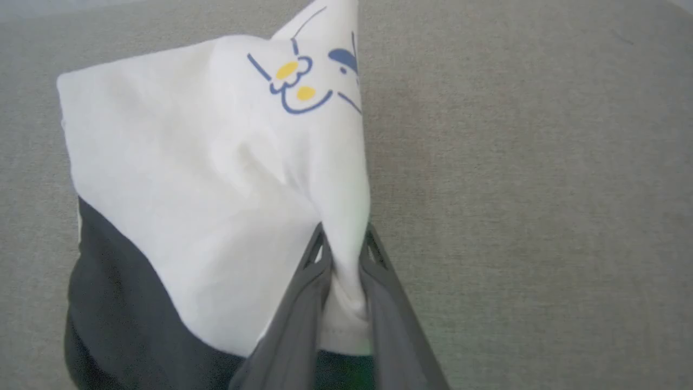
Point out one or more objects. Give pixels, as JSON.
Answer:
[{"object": "shirt", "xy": [216, 162]}]

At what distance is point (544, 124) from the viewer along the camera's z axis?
0.174 meters

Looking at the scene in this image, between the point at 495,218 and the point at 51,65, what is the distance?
0.385m

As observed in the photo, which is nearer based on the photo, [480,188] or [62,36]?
[480,188]

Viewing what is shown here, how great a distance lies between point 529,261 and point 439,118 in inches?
4.02

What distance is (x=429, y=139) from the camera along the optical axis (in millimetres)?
173

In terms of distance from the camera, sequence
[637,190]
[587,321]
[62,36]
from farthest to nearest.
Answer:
[62,36], [637,190], [587,321]

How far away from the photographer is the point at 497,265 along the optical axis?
14.4cm

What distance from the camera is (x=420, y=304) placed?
14.0 cm

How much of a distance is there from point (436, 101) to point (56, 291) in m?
0.274

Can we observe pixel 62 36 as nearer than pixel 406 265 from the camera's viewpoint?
No

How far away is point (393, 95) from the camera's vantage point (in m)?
0.189

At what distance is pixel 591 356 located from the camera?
0.127 meters

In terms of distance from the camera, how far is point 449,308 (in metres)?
0.138

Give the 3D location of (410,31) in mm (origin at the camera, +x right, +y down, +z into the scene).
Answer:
(56, -134, 216)

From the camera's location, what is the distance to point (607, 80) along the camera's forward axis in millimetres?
189

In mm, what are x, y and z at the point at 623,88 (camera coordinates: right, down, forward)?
(210, -80, 186)
